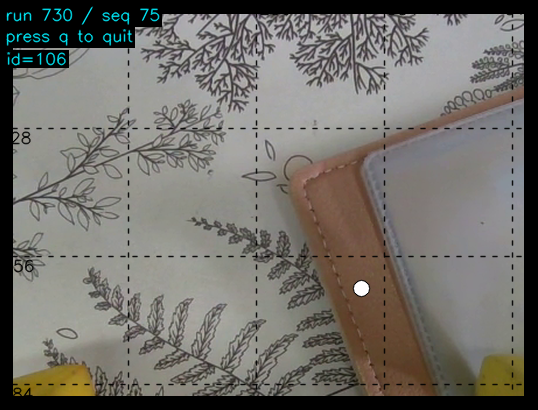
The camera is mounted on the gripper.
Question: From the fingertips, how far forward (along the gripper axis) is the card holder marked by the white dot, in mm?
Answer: 16

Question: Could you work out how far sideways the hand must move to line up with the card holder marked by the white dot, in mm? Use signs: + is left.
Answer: -17

